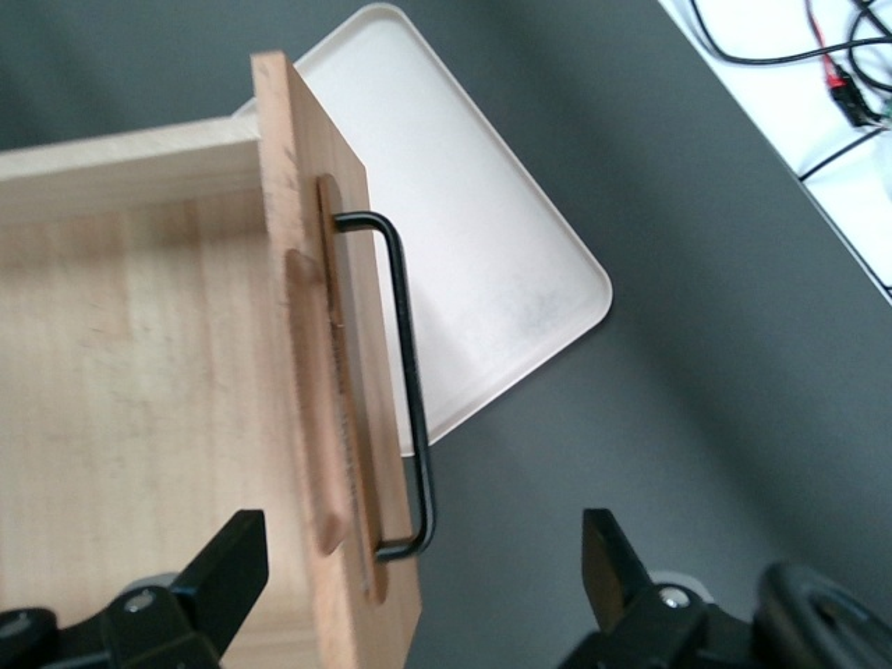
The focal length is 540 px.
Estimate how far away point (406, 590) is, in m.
0.32
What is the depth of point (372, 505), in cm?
25.9
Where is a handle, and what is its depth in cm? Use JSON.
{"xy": [414, 403], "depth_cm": 26.3}
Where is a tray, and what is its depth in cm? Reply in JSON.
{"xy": [488, 237], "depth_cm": 51.0}
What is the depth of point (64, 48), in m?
0.57
